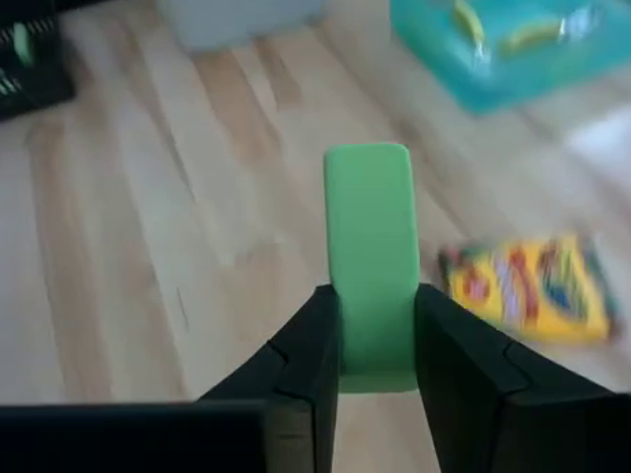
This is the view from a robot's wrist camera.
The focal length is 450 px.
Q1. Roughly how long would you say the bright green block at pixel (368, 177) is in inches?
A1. ~2.3 inches.

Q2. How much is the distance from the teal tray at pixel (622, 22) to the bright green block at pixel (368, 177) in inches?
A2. ~15.7 inches.

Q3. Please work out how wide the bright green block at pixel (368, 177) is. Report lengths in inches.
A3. ~0.8 inches.

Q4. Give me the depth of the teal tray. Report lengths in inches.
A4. ~15.0 inches.

